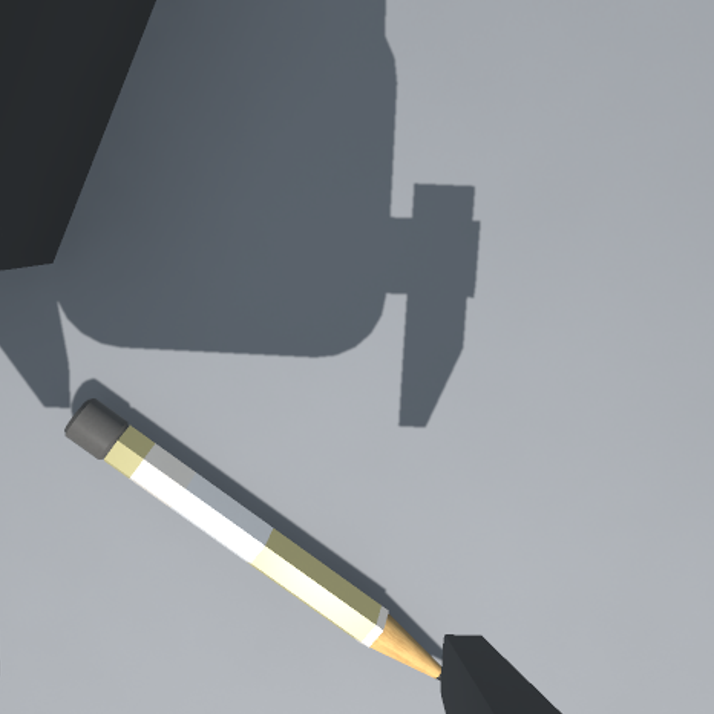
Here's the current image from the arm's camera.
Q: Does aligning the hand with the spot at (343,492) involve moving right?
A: Yes
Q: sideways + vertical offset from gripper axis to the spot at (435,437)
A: 1.8 inches right, 0.8 inches up
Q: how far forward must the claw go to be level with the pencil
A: 1.8 inches
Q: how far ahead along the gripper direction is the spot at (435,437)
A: 2.2 inches
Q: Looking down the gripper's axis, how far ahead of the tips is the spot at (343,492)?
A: 2.2 inches
